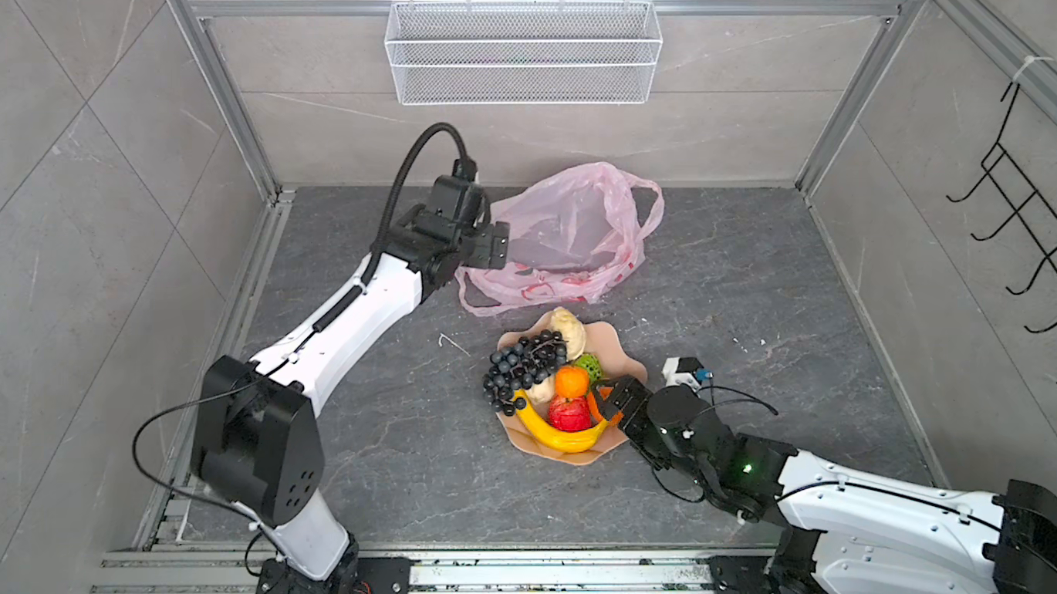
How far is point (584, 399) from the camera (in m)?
0.85
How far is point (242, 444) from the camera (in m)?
0.47
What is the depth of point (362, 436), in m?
0.89
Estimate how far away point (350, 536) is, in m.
0.66
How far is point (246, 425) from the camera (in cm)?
48.7
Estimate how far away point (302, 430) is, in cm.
45.1
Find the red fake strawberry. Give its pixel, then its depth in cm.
(568, 413), 83.2 cm
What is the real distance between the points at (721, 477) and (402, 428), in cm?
49.1
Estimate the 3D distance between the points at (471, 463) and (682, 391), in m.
0.37
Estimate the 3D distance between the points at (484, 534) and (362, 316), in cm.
45.0
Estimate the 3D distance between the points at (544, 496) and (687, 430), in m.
0.31
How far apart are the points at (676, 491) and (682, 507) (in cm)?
2.1
